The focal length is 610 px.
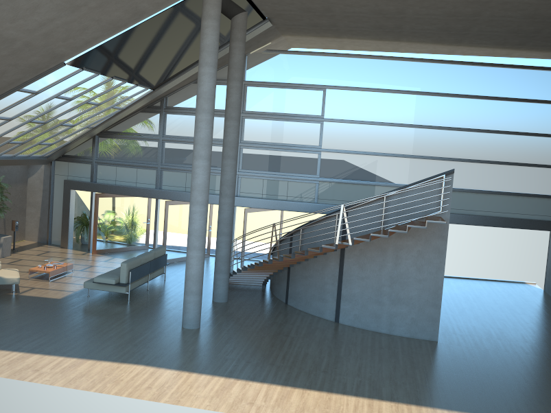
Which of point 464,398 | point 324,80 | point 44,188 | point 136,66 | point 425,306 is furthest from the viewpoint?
point 44,188

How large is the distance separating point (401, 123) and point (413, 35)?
8.61ft

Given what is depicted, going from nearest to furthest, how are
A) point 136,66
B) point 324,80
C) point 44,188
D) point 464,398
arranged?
point 464,398, point 136,66, point 324,80, point 44,188

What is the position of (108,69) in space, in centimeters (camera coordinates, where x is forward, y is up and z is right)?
(1393, 317, -388)

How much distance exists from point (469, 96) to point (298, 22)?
5.64m

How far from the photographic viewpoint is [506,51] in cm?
1786

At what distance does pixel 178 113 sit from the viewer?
18746 mm

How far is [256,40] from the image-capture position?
17.1 m

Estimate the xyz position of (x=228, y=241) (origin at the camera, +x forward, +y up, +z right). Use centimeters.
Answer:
(1464, -83, -112)

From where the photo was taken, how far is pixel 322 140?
59.3ft

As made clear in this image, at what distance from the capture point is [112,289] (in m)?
14.1

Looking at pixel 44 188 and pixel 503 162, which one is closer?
pixel 503 162

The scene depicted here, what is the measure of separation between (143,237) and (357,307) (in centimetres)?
989

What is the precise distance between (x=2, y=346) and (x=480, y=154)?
13729 millimetres

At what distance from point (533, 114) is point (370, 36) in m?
5.38

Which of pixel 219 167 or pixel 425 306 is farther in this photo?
pixel 219 167

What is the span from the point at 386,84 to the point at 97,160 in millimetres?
9464

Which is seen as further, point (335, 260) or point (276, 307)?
point (276, 307)

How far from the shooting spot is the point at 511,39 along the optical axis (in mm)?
16174

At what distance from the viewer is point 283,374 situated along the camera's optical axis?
10.4 m

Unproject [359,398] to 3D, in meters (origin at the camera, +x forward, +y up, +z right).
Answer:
(9.58, -3.00, 1.30)

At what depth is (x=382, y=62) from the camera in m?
17.8

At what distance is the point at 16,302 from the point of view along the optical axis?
43.7ft
